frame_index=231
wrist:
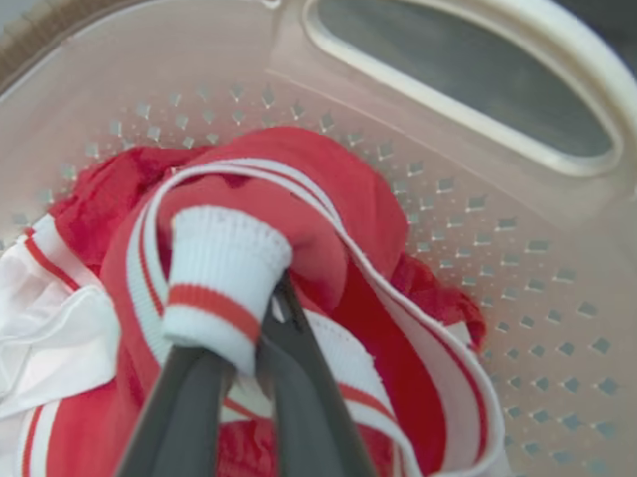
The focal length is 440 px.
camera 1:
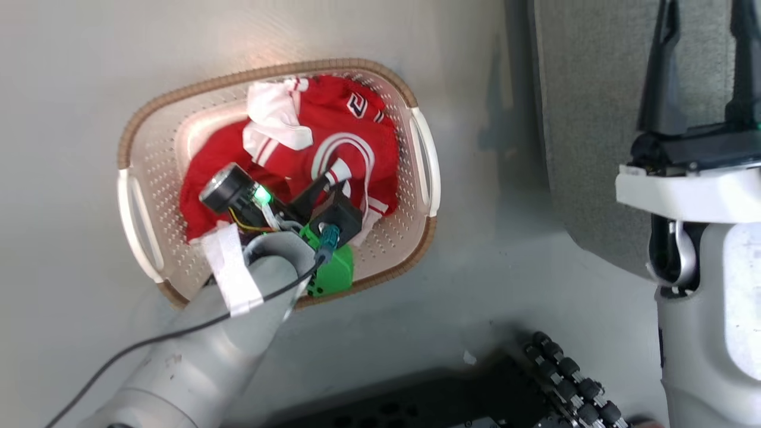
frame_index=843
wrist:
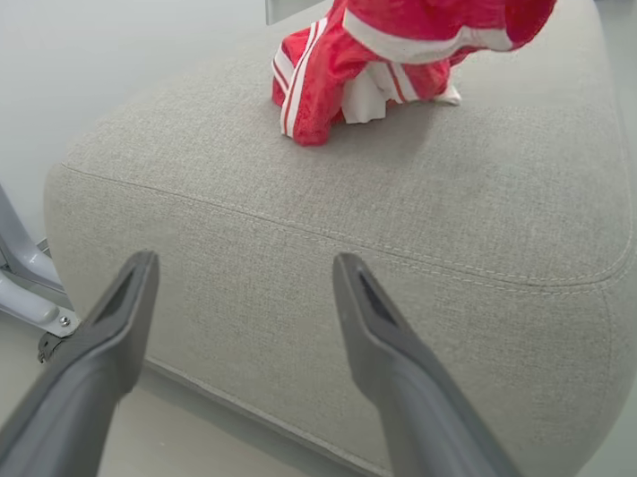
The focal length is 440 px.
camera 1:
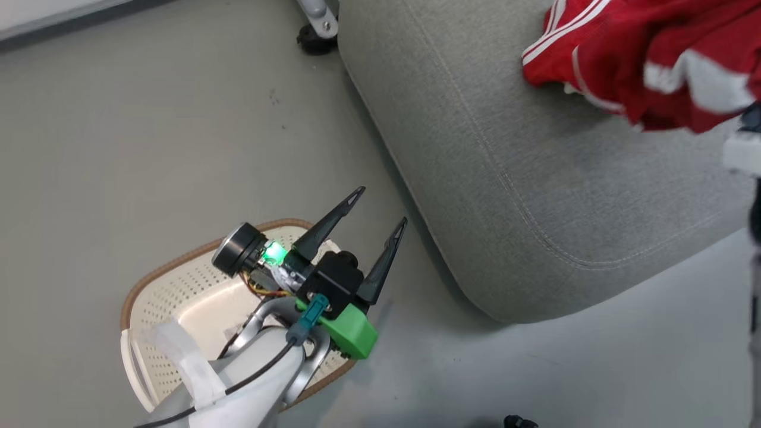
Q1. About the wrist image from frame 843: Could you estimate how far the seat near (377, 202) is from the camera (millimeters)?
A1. 326

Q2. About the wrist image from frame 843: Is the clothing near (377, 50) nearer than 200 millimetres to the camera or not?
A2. no

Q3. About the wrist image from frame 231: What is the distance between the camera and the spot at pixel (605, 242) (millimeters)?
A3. 151

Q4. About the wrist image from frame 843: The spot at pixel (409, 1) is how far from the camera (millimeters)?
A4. 266

